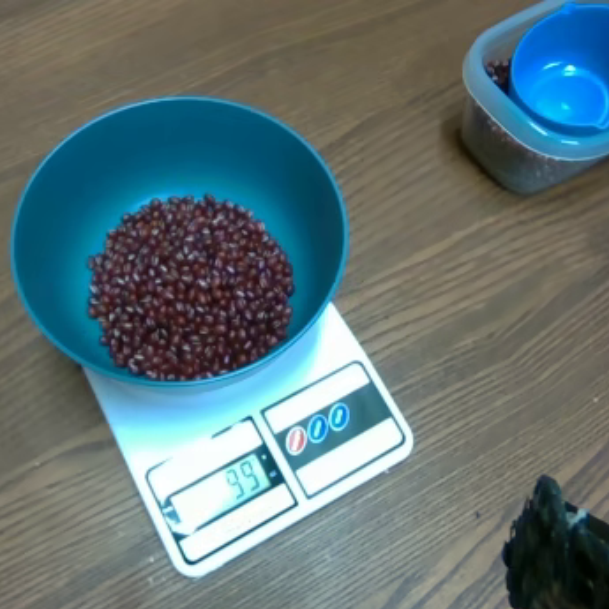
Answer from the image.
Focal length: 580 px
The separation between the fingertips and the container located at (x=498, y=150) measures 15.0 inches.
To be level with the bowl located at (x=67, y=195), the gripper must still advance 9.8 inches.
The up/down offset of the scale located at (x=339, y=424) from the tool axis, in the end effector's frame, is 5.1 inches down.
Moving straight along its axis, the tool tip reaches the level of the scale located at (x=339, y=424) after 8.0 inches.
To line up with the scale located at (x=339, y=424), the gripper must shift right.
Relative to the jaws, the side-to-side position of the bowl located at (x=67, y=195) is 4.1 inches left.
